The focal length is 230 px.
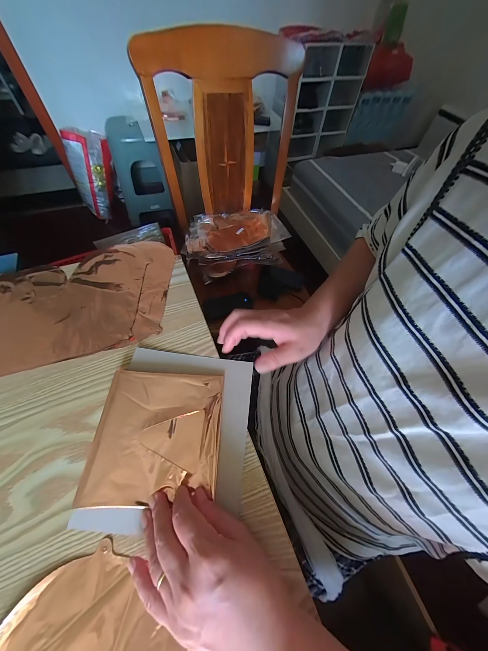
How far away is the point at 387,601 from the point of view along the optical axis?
2.031 ft

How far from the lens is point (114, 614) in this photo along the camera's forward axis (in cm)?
19.7

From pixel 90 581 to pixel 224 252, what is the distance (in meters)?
0.733

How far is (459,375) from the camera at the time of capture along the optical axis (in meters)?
0.165

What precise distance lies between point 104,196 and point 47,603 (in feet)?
6.812

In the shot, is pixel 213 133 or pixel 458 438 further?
pixel 213 133

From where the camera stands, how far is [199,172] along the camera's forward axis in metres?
0.789

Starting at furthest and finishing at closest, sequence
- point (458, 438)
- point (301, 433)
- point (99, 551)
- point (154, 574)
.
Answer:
1. point (301, 433)
2. point (99, 551)
3. point (154, 574)
4. point (458, 438)

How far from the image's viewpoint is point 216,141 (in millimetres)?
744

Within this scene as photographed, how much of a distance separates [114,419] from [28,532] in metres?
0.121

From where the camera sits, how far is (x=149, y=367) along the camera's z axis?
0.307 meters

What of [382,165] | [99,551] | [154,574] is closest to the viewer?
[154,574]

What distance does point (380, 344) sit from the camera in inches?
8.47

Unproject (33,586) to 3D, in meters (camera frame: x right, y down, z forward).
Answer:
(-0.189, 0.233, 0.203)

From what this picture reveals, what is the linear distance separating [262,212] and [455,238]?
0.816 meters

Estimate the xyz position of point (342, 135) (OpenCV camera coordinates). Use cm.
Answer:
(91.9, -178.3, 213.1)

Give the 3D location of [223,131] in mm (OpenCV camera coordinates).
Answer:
(-66, -626, 733)

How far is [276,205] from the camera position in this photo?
92.0cm

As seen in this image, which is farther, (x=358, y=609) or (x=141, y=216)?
(x=141, y=216)

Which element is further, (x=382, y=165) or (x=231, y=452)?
(x=382, y=165)

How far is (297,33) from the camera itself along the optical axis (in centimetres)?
178.6

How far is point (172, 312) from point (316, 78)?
2536 mm

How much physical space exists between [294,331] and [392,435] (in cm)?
13.7
